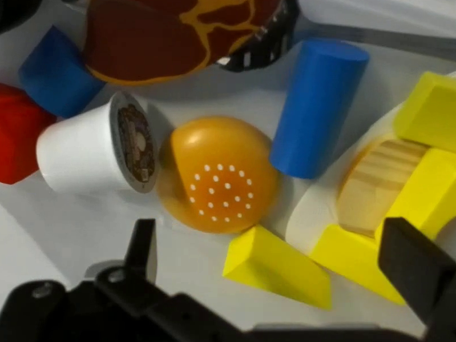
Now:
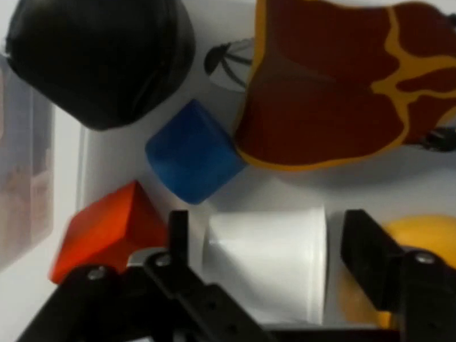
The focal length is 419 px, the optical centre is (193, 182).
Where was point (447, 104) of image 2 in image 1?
[234, 35]
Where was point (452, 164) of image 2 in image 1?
[260, 82]
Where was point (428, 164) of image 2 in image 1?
[243, 82]
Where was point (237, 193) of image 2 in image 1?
[99, 103]
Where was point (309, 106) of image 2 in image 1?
[135, 31]
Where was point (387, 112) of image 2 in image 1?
[192, 39]
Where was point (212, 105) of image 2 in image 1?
[70, 26]
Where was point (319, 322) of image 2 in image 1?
[147, 200]
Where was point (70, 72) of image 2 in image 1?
out of view
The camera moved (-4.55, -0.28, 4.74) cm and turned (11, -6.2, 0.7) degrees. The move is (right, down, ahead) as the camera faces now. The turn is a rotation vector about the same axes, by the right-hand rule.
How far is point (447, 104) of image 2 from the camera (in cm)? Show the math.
Same point in image 1: (234, 35)
Lens distortion: small
With the camera's turn undone = (234, 35) rotated by (-11, 6.2, -0.7) degrees = (276, 118)
Shift in x = 276 - 447 = -171 px
Pixels from centre = 276 - 193 = 83 px
Depth = (focal length * move right - pixels from centre * move ahead) / shift = (419 * (-4.55) - 83 * 4.74) / (-171) = (-1906.45 - 393.42) / (-171) = -2299.87 / (-171) = 13.4 cm
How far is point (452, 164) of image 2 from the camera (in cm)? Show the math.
Same point in image 1: (260, 82)
Lens distortion: small
With the camera's turn undone = (260, 82) rotated by (-11, 6.2, -0.7) degrees = (304, 162)
Shift in x = 304 - 452 = -148 px
Pixels from centre = 304 - 193 = 111 px
Depth = (focal length * move right - pixels from centre * move ahead) / shift = (419 * (-4.55) - 111 * 4.74) / (-148) = (-1906.45 - 526.14) / (-148) = -2432.59 / (-148) = 16.4 cm
